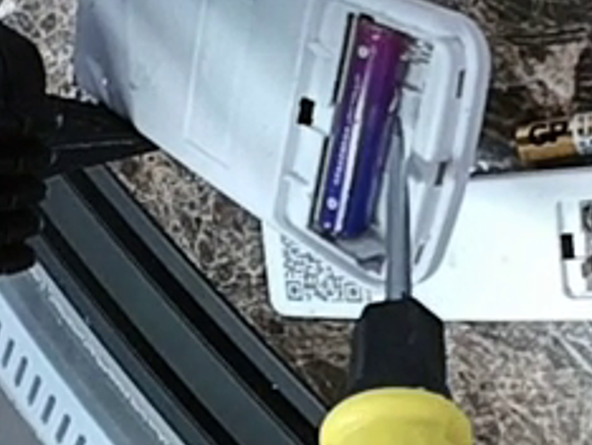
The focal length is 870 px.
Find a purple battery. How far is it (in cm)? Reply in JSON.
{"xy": [368, 89], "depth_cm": 16.3}
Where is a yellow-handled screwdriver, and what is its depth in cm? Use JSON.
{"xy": [395, 438], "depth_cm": 9.6}
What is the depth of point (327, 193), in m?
0.171
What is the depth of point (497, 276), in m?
0.204
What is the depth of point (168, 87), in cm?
20.1
